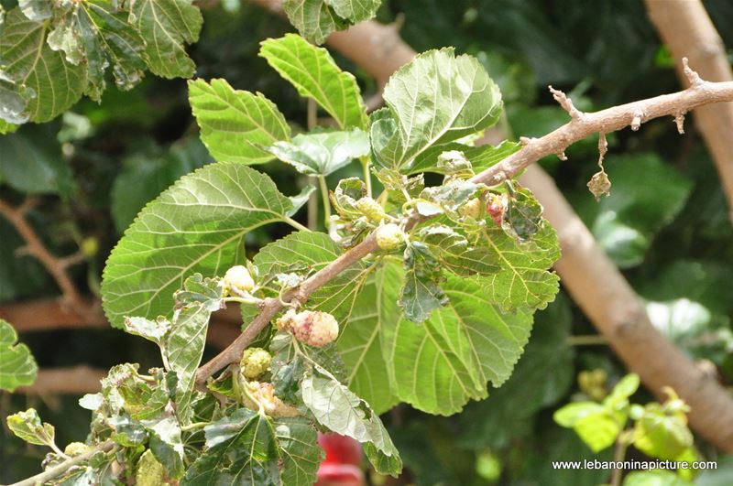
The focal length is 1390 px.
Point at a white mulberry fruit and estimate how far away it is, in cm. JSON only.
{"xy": [310, 327], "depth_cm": 48.7}
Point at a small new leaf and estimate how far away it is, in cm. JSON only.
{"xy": [31, 427], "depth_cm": 50.7}
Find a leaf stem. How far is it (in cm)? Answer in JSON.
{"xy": [325, 200], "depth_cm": 59.6}
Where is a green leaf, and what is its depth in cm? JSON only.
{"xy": [188, 237], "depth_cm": 56.9}
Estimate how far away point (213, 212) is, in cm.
56.5
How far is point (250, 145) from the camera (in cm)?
60.5
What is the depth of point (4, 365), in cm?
63.0
